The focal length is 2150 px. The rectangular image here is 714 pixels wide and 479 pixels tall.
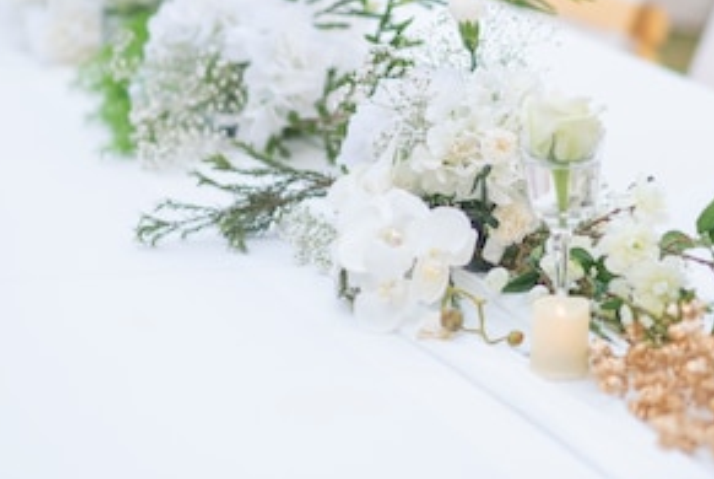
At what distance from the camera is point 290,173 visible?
236 cm

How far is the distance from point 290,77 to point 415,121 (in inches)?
15.9

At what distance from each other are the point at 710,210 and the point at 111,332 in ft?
1.95

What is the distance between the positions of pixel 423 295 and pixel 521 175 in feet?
0.52

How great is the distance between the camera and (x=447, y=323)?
81.3 inches

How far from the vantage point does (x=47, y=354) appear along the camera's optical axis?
2021mm

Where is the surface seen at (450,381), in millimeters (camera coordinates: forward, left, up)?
(1968, -85, -130)

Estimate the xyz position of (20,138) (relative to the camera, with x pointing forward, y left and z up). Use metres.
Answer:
(2.80, 0.44, 0.13)

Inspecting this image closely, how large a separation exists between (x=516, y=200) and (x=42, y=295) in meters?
0.49

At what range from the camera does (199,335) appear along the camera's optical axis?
207 centimetres

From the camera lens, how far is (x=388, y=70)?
228 cm

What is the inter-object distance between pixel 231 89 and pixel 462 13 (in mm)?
522

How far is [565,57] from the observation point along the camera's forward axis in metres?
3.30

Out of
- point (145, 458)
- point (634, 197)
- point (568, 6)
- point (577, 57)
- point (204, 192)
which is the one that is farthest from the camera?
point (568, 6)

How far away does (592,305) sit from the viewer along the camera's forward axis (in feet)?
6.71

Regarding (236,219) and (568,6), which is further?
(568,6)

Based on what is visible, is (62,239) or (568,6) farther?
(568,6)

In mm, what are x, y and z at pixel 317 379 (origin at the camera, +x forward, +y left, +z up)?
(1961, 35, -127)

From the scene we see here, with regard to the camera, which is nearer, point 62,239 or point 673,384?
point 673,384

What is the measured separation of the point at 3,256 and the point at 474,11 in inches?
22.8

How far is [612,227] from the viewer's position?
2.05 meters

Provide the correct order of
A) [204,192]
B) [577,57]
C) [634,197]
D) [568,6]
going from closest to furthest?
[634,197] → [204,192] → [577,57] → [568,6]

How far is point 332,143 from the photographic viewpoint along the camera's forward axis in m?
2.50
